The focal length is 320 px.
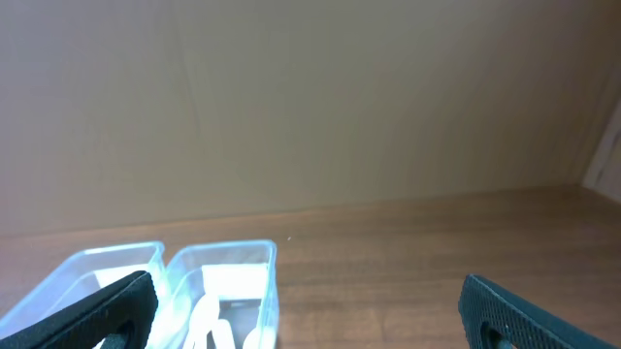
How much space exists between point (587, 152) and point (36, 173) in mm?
1134

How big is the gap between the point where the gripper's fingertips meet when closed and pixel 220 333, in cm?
34.2

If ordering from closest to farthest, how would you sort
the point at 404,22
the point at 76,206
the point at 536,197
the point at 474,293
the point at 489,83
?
the point at 474,293, the point at 404,22, the point at 489,83, the point at 536,197, the point at 76,206

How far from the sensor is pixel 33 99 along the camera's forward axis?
58.2cm

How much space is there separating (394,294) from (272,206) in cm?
33.4

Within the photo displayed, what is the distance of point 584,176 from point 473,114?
294 millimetres

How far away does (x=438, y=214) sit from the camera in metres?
0.610

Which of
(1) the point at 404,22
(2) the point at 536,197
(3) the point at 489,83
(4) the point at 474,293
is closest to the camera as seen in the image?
(4) the point at 474,293

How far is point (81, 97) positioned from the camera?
1.903 ft

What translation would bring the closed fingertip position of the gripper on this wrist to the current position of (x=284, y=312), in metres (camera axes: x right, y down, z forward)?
(-0.031, 0.153, 0.329)

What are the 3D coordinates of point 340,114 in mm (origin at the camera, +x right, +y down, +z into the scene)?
(61, -111, 597)

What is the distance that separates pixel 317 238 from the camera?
578 millimetres

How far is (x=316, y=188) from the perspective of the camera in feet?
2.192

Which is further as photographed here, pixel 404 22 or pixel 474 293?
pixel 404 22

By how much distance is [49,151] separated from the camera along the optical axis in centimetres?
62.9

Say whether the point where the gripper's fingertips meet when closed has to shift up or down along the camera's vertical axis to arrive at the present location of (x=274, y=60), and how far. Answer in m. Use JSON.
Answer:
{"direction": "up", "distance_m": 0.233}

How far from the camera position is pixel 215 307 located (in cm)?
41.2

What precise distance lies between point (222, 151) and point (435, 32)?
17.50 inches

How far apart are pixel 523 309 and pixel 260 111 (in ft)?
1.838

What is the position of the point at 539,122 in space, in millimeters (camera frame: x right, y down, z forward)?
(449, -98, 605)

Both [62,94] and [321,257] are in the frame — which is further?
[62,94]

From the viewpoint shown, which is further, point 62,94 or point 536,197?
point 536,197

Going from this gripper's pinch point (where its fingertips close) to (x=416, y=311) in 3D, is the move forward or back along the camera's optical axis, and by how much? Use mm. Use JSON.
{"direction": "forward", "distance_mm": 307}

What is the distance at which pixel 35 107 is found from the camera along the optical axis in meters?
0.589

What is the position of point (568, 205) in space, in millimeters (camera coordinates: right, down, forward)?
(492, 60, 589)

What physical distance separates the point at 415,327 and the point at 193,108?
0.508 metres

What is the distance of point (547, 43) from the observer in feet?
1.778
